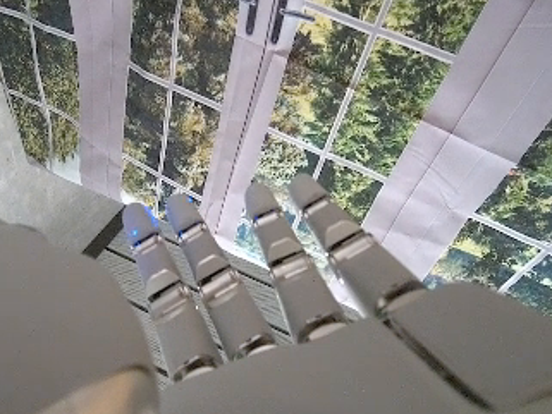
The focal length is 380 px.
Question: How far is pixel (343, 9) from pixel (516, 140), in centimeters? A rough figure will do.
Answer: 31 cm

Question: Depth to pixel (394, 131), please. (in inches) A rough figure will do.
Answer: 27 in

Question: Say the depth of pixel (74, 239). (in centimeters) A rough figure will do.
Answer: 163 cm

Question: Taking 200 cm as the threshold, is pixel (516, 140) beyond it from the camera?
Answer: nope

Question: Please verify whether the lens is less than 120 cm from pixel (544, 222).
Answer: yep

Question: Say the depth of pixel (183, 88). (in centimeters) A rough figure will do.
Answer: 77 cm

